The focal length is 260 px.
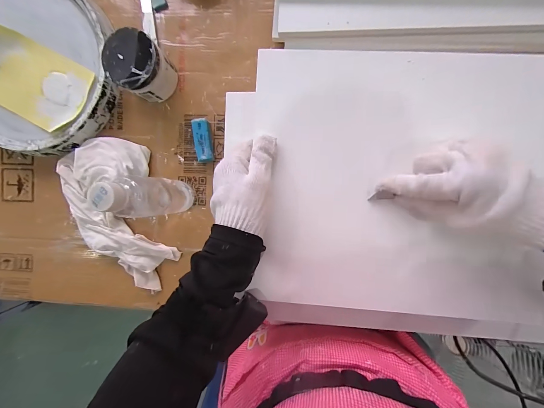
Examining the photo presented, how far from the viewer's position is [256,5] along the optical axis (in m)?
0.422

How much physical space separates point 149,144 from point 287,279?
0.335 meters

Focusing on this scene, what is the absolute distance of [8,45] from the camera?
407 millimetres

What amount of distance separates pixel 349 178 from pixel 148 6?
1.432 feet

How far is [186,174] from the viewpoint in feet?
1.469

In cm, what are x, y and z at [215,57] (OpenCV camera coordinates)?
(-9.5, -24.5, 43.1)

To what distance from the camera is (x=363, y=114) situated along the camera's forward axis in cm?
28.8

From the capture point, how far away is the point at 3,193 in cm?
45.5

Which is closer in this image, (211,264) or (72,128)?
(211,264)

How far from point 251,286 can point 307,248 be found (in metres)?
0.079

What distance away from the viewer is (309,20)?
36.9 cm

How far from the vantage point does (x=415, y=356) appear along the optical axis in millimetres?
350

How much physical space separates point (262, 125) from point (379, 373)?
31.8 centimetres

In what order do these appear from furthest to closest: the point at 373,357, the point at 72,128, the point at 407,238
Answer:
the point at 72,128 > the point at 373,357 > the point at 407,238

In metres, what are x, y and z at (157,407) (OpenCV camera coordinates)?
(-0.092, 0.163, 0.206)

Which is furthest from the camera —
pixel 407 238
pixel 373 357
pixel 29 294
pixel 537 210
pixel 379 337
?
pixel 29 294

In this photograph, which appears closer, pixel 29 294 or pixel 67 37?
pixel 67 37

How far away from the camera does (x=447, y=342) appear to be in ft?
2.885

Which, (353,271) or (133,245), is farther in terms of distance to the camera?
(133,245)

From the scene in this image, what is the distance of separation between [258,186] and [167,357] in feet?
0.555

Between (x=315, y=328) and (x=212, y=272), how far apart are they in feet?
0.773

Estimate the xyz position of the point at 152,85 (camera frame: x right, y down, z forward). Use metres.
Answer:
(-0.182, -0.179, 0.391)

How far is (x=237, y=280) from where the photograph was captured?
0.257m
